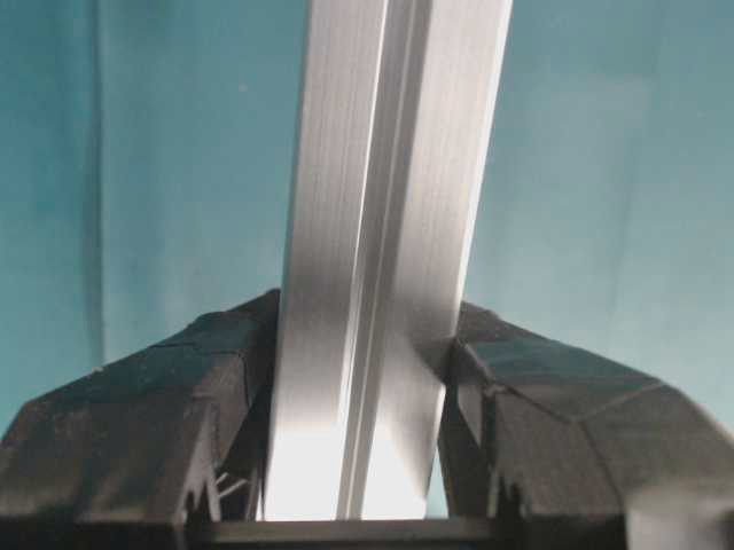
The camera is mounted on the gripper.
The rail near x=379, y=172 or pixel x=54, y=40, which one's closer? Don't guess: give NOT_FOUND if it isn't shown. the rail near x=379, y=172
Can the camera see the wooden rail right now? no
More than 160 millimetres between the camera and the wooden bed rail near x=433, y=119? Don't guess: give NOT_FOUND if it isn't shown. NOT_FOUND
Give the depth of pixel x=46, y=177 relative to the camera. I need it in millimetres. 447 millimetres
